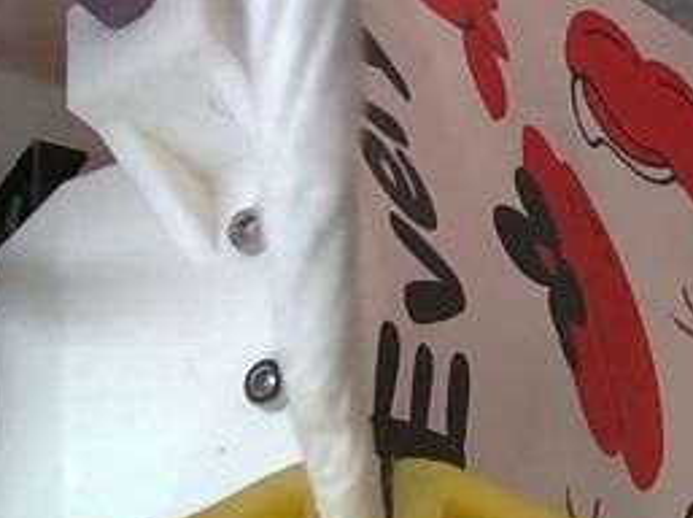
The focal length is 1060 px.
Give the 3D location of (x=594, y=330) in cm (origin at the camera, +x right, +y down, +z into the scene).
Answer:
(3.7, 1.0, 15.9)

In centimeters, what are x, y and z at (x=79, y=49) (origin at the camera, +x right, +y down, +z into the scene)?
(-3.1, -2.5, 12.3)

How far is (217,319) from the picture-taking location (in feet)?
0.418

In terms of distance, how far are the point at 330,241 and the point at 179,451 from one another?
0.069 metres

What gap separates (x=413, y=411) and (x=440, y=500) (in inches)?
1.22

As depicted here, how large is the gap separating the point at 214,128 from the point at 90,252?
29mm

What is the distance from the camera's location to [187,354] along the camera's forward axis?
0.423ft

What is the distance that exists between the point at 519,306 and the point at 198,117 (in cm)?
5.1

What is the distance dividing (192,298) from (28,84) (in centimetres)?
10.5

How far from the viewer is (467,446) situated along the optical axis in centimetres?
12.1

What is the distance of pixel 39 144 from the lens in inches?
7.24

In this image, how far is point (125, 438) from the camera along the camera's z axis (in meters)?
0.131

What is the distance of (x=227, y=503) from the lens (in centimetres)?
8.4

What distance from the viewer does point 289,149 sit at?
0.060 metres

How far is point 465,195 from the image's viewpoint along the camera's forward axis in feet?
0.474

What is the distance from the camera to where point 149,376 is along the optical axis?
0.430 ft

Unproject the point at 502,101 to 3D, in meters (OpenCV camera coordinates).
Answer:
(0.025, -0.026, 0.168)
